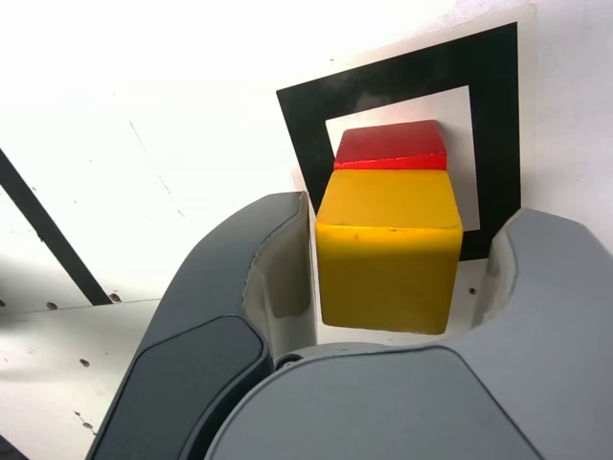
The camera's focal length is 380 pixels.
[INFO] the small matte yellow cube measured width: 3.9 centimetres.
